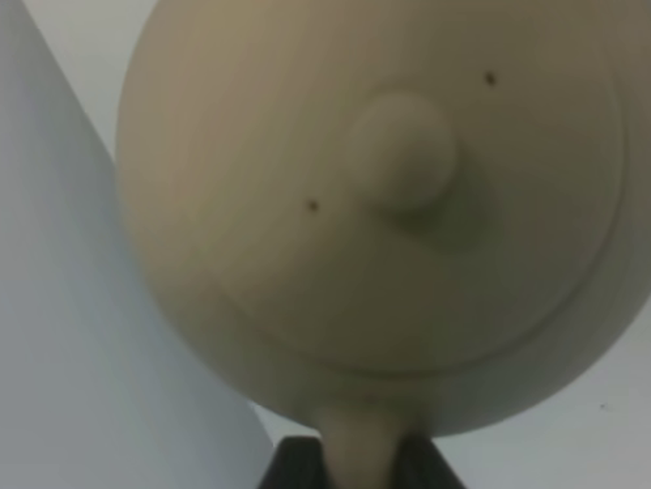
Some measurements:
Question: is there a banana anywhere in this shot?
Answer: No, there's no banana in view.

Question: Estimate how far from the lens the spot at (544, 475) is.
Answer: 27.0 cm

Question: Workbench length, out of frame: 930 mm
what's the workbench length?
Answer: 930 mm

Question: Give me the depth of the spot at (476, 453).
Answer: 28.6 cm

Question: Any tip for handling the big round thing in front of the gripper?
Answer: Grip gently and move slowly

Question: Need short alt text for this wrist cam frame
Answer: Blurry close-up of a pale, round, knobbed object

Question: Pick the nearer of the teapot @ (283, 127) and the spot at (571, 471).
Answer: the teapot @ (283, 127)

